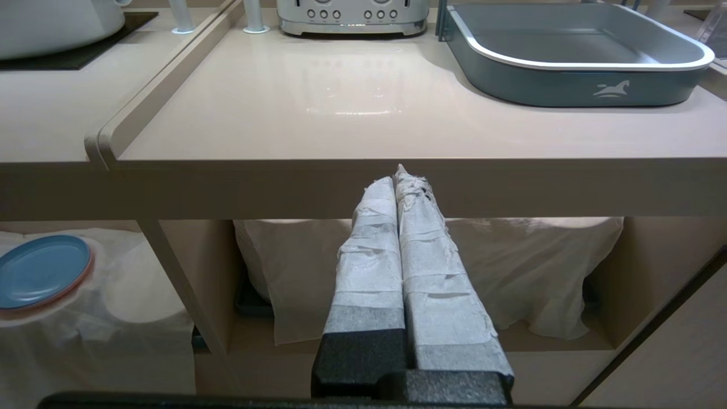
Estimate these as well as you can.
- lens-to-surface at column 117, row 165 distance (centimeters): 41
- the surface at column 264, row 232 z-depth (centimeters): 64
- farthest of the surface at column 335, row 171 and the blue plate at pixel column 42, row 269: blue plate at pixel column 42, row 269
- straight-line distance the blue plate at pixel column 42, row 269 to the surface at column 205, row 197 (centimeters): 64
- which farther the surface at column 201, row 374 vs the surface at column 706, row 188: surface at column 201, row 374
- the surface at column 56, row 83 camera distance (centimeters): 56
